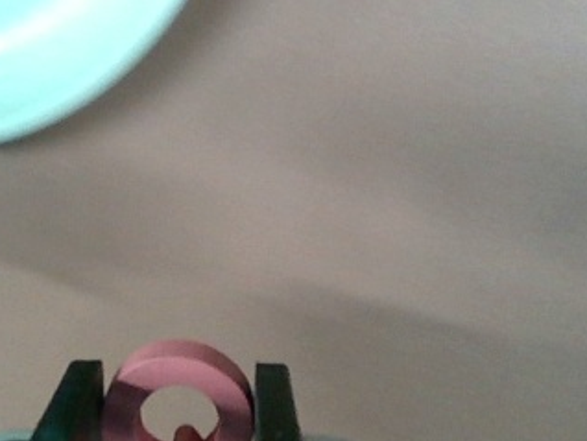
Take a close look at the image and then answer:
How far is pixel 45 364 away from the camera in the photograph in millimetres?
258

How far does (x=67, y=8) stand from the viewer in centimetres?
20.1

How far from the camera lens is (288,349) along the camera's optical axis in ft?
0.828

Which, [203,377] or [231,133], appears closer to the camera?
[203,377]

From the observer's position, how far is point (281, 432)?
0.437ft

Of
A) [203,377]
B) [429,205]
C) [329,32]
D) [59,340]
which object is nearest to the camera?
[203,377]

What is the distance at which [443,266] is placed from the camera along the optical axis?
23.9cm

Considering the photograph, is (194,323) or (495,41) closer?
(495,41)

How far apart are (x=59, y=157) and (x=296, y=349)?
103 mm

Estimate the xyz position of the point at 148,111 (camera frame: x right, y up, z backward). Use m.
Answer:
(-0.046, 0.034, -0.221)

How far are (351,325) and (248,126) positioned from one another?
0.253 feet

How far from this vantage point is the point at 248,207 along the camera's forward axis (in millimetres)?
233

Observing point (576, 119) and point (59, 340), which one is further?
point (59, 340)

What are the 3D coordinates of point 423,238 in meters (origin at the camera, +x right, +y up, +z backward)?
(0.041, -0.005, -0.235)

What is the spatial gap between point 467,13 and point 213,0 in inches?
2.92

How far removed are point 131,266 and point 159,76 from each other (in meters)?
0.067

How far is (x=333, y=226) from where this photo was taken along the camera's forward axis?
234 millimetres

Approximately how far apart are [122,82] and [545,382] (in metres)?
0.172

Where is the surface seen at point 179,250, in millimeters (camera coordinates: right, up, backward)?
(-38, -10, -239)

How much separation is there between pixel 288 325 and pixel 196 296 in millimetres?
33

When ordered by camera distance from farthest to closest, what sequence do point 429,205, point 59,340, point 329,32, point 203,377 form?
point 59,340 → point 429,205 → point 329,32 → point 203,377

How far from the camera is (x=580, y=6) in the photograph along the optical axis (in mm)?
207

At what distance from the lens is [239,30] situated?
21.0 centimetres
